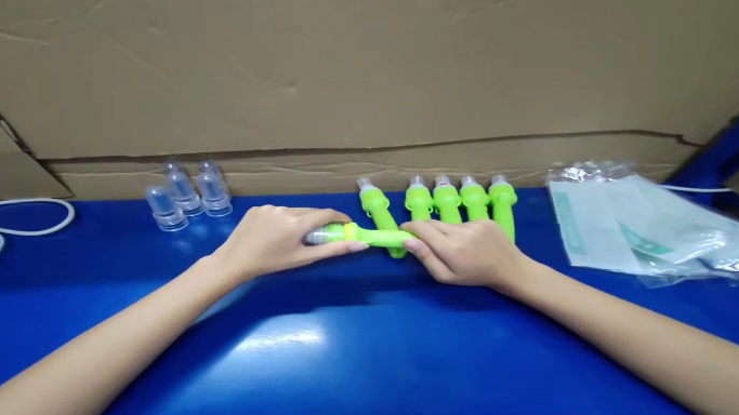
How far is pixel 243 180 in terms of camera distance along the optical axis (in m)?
0.491

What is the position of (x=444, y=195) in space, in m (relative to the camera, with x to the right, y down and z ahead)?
(0.093, -0.017, 0.472)

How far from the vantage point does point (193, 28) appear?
1.117 feet

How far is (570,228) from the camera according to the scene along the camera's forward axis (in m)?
0.461

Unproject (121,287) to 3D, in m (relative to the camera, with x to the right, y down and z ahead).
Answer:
(-0.315, 0.130, 0.379)

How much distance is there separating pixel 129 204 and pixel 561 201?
620 millimetres

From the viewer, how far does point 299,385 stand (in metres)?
0.245

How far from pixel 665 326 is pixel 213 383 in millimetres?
354

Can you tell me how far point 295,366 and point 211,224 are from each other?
0.323m

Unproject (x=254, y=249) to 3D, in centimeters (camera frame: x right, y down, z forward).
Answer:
(-9.8, 4.6, 27.7)

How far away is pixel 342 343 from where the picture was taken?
0.280m

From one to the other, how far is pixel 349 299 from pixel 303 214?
12.3cm

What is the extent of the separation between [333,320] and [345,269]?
0.079 metres

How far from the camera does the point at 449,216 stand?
0.448 meters

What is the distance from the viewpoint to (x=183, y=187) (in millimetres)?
427

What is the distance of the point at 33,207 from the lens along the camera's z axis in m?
0.420

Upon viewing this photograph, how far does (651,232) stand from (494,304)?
252 mm

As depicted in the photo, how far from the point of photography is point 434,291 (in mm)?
342
